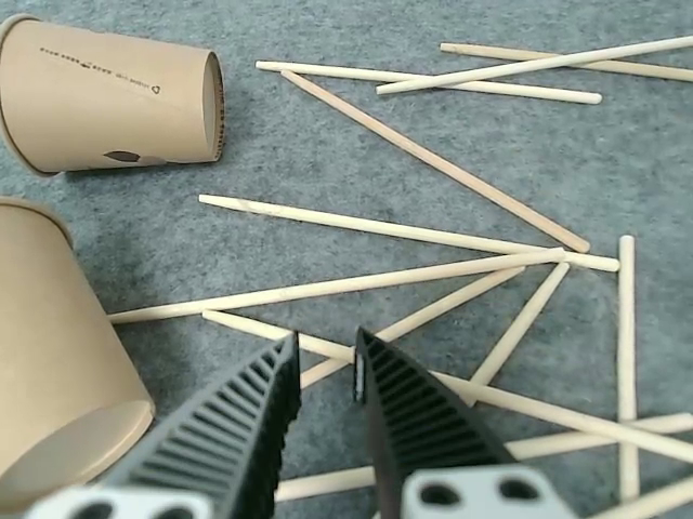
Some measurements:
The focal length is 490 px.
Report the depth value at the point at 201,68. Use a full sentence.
In this image, the depth of the point at 201,68 is roughly 211 mm.
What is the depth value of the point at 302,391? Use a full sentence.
From the lens, the point at 302,391 is about 186 mm away.
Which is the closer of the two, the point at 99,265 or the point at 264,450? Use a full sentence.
Weighing the point at 99,265 against the point at 264,450 for camera distance, the nearer is the point at 264,450.
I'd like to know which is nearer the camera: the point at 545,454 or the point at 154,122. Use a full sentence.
Of the two, the point at 545,454 and the point at 154,122, the one nearest the camera is the point at 545,454.
